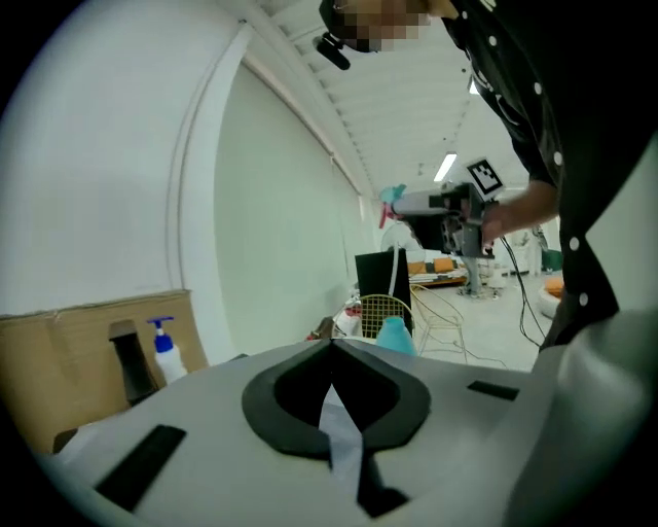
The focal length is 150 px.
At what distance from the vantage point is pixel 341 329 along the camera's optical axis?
4.334 ft

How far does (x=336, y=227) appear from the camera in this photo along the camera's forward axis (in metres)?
2.13

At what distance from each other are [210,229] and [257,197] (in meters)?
0.40

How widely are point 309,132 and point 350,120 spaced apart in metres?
0.60

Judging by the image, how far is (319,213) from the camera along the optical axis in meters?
1.66

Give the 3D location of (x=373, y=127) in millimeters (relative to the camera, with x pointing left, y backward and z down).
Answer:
(-658, -1904, -2082)

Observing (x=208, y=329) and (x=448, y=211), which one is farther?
(x=208, y=329)

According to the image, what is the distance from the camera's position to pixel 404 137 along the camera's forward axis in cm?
214.6

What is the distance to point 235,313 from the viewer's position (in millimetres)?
610

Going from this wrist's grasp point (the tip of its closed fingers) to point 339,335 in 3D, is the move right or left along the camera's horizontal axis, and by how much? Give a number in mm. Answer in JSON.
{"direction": "right", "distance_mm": 65}

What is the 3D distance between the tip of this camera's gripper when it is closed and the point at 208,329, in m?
0.40

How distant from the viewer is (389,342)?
17.1 cm

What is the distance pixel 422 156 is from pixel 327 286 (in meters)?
3.46

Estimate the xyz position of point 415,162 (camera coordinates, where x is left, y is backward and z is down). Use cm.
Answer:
(-194.3, -294.2, -229.5)

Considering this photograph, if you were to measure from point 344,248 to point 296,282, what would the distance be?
4.420 ft

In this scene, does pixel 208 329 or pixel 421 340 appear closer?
pixel 208 329

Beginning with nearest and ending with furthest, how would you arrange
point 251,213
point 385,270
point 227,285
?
point 227,285, point 251,213, point 385,270

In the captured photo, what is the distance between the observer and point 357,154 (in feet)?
8.53

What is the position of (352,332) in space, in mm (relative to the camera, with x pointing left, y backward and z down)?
(-181, -1253, 604)

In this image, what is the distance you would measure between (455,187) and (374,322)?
1.13 m

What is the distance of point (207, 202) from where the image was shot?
0.55m

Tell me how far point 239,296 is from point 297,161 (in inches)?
54.76

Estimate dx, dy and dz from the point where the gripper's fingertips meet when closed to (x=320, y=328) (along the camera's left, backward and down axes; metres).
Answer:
(0.084, -0.950, 0.423)

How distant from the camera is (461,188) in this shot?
0.17 metres

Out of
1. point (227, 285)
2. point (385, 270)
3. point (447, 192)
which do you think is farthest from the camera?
point (385, 270)

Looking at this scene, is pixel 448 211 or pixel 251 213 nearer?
pixel 448 211

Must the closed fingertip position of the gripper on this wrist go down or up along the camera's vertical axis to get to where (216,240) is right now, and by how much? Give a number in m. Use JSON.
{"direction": "up", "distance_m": 0.149}
